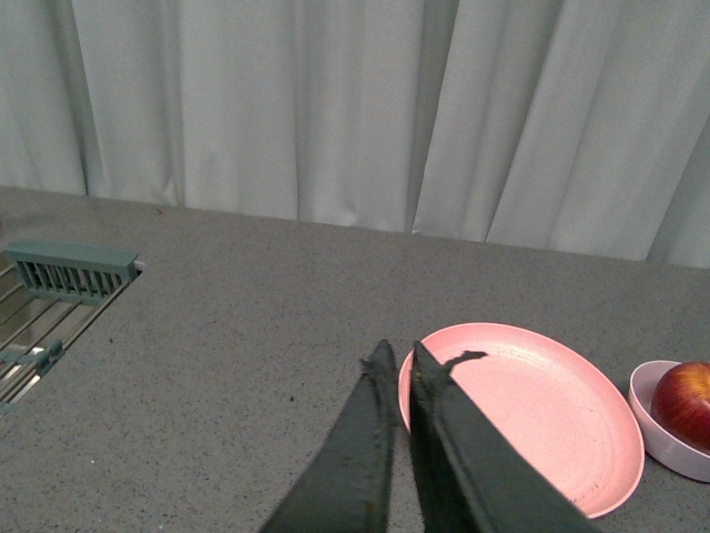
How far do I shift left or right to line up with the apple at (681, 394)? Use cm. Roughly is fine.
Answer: 29 cm right
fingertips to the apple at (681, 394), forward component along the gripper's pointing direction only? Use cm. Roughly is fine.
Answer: 21 cm
